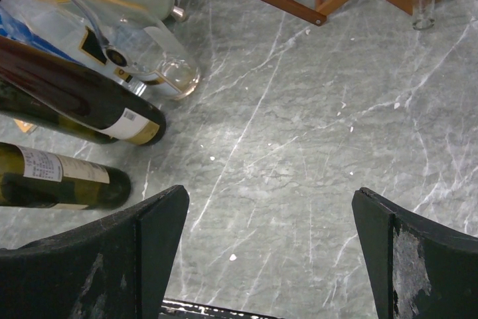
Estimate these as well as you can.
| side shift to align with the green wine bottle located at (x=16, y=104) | left: 13.0 inches |
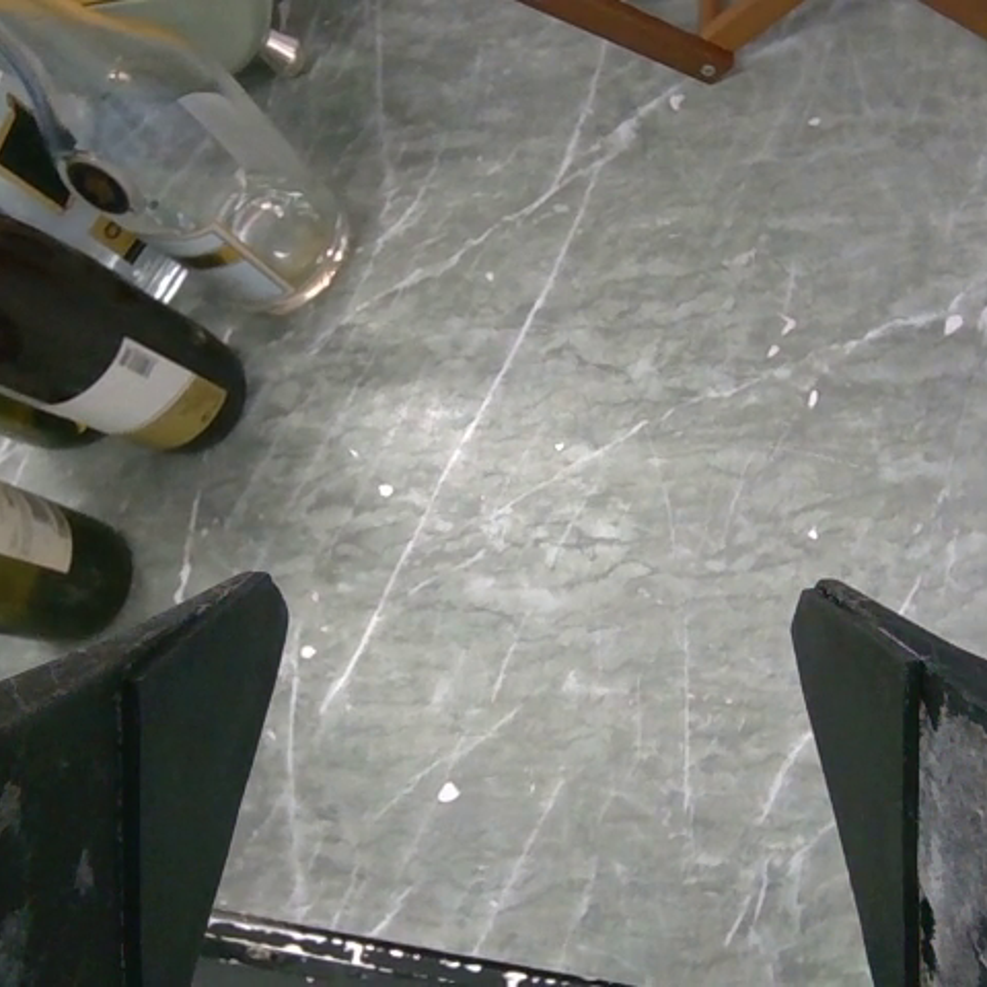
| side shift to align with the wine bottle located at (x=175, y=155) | left: 6.9 inches |
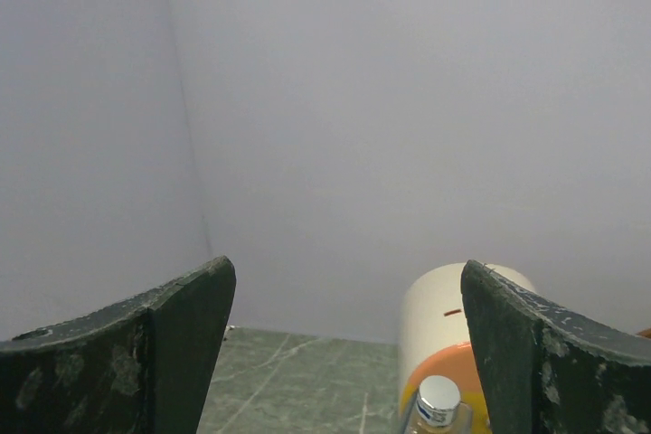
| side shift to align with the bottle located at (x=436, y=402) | right: 2.5 inches |
